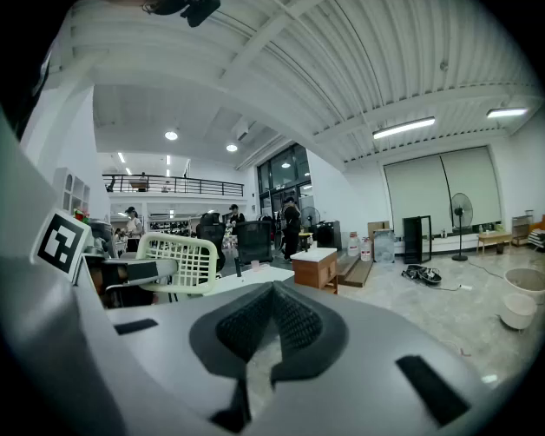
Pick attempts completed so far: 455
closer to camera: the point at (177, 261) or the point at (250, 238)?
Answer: the point at (177, 261)
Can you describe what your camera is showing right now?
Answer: A wide fisheye view past a gripper shows a large white room with a few people, chairs, a standing fan and assorted items on a pale floor.
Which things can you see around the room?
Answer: I can see people, chairs, a standing fan, a railing, ceiling lights, a black-and-white square marker and some white tubs.
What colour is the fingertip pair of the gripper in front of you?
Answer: Black
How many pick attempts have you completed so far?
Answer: I have completed 455 pick attempts so far.
